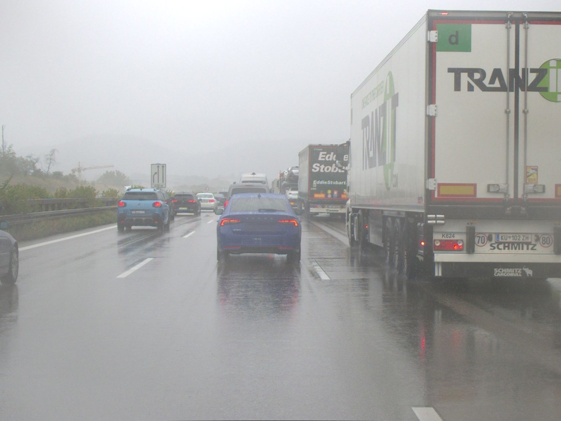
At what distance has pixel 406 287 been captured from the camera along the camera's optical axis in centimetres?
1706

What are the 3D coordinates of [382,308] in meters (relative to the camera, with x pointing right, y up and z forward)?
(1.44, -1.37, 16.97)

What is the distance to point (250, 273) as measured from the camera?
2413 cm

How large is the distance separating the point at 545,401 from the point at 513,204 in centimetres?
279

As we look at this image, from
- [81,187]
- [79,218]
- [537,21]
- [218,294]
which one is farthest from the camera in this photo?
[81,187]

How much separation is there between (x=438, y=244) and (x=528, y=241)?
1281mm

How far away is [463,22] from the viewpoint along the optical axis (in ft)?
55.6

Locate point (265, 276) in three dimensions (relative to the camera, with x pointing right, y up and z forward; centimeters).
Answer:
(-29, -132, 2405)

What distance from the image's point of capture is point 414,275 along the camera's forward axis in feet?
55.8

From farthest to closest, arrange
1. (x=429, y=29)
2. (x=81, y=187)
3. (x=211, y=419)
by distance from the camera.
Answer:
(x=81, y=187) > (x=429, y=29) > (x=211, y=419)

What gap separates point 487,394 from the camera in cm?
1700

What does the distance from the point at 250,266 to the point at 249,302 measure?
0.72m

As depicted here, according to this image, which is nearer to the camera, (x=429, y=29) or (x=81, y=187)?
(x=429, y=29)

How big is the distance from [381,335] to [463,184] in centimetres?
241

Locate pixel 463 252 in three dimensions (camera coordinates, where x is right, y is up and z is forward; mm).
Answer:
(2579, -593, 16986)

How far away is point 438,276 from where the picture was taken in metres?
17.0

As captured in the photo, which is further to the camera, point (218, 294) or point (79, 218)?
point (79, 218)

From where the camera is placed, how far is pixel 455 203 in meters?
17.0

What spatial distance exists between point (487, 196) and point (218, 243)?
8.37m

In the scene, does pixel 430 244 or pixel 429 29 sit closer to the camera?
pixel 430 244

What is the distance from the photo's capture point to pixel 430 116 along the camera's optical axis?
17.0 metres

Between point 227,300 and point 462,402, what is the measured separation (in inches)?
316

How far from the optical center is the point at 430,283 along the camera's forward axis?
16985 millimetres
